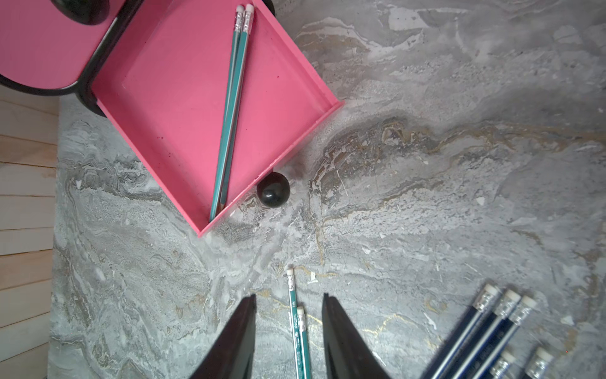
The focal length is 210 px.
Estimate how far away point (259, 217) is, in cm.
25.0
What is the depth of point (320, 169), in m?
0.222
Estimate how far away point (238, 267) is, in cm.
25.8
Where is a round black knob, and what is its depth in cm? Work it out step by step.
Pixel: (272, 187)
Edge pixels: (262, 202), (286, 178)
Size in pixels = sqrt((286 - 262)^2 + (202 - 178)^2) = 34 px
Physical size: about 2.9 cm
Depth = focal length * physical size / size in pixels = 210 * 2.9 / 34 = 17.9 cm
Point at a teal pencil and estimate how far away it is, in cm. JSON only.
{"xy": [289, 271], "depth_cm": 22.4}
